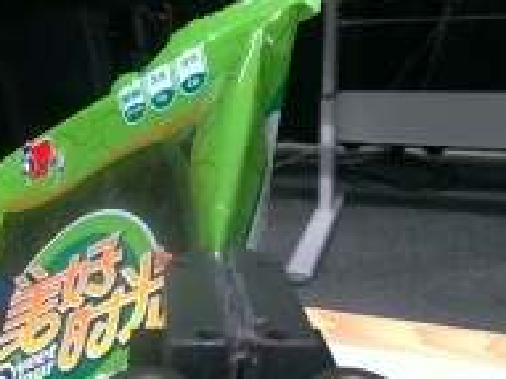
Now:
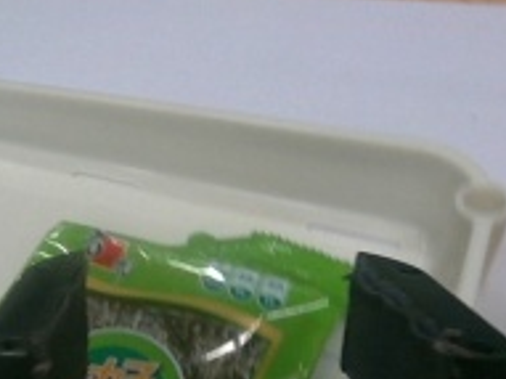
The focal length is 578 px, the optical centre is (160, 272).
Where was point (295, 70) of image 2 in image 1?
hidden
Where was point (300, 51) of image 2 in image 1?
hidden
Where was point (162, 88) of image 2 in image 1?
out of view
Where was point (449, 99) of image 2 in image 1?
out of view
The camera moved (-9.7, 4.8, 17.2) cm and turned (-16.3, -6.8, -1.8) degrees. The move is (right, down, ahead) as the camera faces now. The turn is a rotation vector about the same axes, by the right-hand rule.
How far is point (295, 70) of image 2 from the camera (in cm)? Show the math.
In image 1: hidden, so can't triangulate
Depth by eye ≈ 30.3 cm
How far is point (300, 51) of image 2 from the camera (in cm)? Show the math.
In image 1: hidden, so can't triangulate
Depth by eye ≈ 31.3 cm
